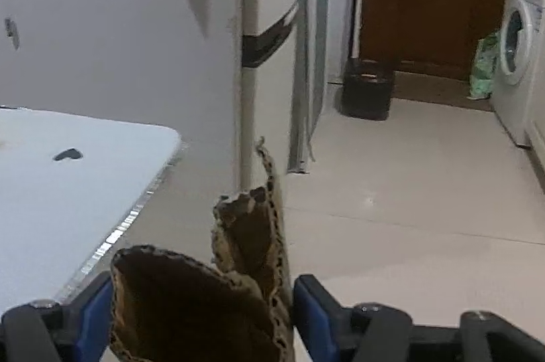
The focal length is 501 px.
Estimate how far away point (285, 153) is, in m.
1.72
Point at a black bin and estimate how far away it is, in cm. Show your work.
Pixel: (367, 89)
Edge pixels: (342, 86), (393, 92)
Size in the image = √((393 - 342)² + (92 - 86)²) = 51 px
Physical size ≈ 25.0 cm
Distance from the camera = focal length · physical size / size in the image = 501 · 25.0 / 51 = 245.6 cm
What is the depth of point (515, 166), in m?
1.93
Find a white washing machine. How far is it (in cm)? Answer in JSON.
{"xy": [519, 46], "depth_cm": 199.6}
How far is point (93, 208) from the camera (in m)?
0.39
